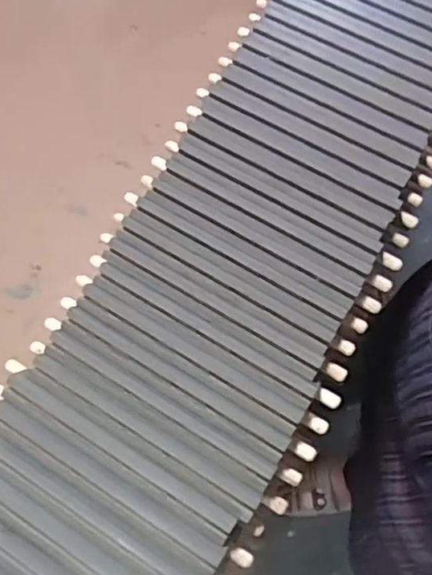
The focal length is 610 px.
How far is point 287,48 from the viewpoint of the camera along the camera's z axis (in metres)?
0.45

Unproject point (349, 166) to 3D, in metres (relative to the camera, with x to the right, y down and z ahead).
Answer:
(0.091, -0.083, 0.416)

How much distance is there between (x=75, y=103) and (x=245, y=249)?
269mm

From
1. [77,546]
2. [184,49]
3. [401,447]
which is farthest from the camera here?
[184,49]

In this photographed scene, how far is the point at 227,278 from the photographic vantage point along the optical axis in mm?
387

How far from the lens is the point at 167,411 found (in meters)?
0.36

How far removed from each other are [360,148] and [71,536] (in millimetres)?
305

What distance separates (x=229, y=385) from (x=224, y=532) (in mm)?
81

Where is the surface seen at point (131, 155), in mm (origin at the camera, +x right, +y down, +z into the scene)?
(-77, -120, 545)

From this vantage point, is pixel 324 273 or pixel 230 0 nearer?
pixel 324 273

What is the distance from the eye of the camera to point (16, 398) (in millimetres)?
356

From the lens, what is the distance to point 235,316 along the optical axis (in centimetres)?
37.9

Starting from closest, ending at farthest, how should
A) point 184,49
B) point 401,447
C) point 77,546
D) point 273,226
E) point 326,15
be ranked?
point 77,546 < point 273,226 < point 326,15 < point 401,447 < point 184,49

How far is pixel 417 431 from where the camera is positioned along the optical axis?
47.3cm

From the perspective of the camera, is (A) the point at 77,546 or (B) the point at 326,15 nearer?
(A) the point at 77,546

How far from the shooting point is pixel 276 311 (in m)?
0.38

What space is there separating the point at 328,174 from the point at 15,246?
0.865 feet

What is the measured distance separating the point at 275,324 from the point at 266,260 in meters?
0.04

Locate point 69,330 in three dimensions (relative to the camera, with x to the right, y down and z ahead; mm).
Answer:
(-91, 26, 372)

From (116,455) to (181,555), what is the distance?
6.4 centimetres

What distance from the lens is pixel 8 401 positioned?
35.5 cm

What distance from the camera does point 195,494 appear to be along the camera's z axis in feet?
1.11

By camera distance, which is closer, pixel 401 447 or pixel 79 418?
pixel 79 418
